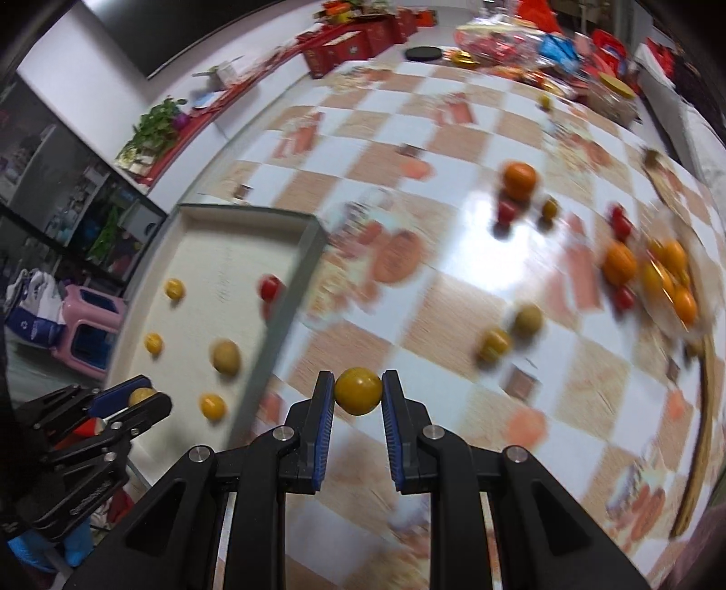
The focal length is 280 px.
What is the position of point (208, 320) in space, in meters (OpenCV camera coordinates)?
(-0.144, 0.010, 0.244)

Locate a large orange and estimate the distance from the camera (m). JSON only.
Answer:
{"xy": [520, 181], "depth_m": 0.189}

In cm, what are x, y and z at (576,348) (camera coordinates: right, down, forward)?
(16.4, 2.9, 16.0)

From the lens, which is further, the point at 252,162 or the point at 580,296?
the point at 252,162

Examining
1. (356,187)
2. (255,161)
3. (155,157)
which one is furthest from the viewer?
(155,157)

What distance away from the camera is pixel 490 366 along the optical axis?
176mm

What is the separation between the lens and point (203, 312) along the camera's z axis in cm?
24.9

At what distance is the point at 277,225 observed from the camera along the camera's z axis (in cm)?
25.0

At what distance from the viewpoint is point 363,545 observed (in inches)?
5.98

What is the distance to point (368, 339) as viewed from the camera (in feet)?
0.675

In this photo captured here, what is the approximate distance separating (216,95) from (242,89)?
23.1cm

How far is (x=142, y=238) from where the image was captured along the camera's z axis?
1156 millimetres

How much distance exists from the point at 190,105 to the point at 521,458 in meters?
2.020

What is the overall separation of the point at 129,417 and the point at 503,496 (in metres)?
0.193

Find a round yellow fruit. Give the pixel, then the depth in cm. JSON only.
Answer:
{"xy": [358, 391], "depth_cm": 11.4}

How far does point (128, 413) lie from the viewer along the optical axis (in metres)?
0.121

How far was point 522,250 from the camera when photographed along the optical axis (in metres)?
0.196

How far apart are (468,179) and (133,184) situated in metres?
1.513

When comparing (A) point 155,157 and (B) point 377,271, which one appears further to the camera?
(A) point 155,157
